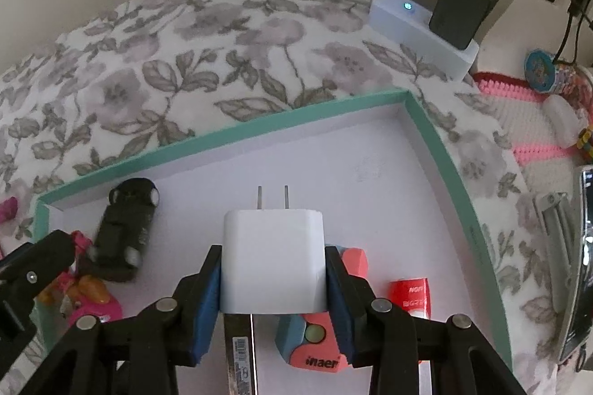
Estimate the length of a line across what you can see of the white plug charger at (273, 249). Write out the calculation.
Actual span ~ 4.0 cm
Endpoints: (222, 251), (324, 249)
Apparent span = sqrt((324 - 222)**2 + (251 - 249)**2) = 102 px
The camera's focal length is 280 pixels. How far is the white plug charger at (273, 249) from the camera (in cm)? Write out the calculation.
Distance = focal length * actual span / apparent span = 280 * 4.0 / 102 = 11.0 cm
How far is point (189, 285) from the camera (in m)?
0.088
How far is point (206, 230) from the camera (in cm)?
17.3
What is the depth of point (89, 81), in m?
0.244
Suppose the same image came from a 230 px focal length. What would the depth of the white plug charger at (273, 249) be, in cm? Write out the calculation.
Distance = focal length * actual span / apparent span = 230 * 4.0 / 102 = 9.0 cm
